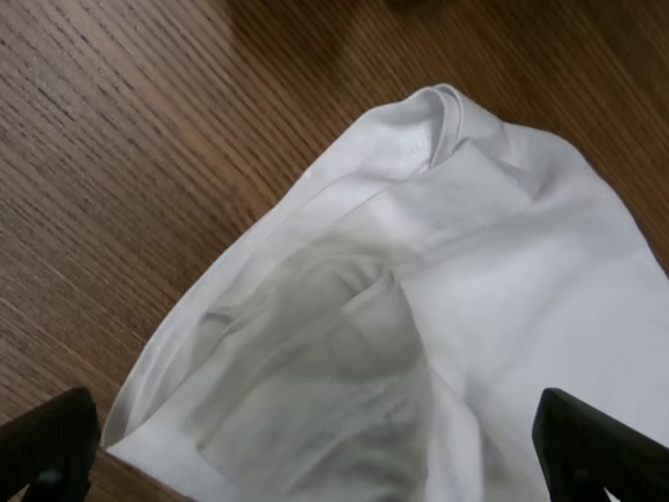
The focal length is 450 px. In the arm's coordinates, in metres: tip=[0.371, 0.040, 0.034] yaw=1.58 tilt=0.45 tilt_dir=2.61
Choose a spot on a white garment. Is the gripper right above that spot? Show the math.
White garment: at (445, 285)
Spot straight below the gripper: (283, 356)
Error right in the image ≈ 0.054 m
Error up in the image ≈ 0.020 m
Image right, in the arm's axes = (cos(yaw), sin(yaw)) = (cos(1.58), sin(1.58)) = (-0.009, 1.000)
Image up, in the arm's axes = (-sin(yaw), cos(yaw)) = (-1.000, -0.009)
Move = error right * image right + error up * image up = 0.054 * (-0.009, 1.000) + 0.020 * (-1.000, -0.009) = (-0.020, 0.054) m
Goal = tip + move = (0.371, 0.040) + (-0.020, 0.054) = (0.351, 0.094) m
Distance to move = sqrt((-0.020)^2 + 0.054^2) = 0.058 m
Lined up (within 0.02 m)? 0.058 >= 0.02, so no
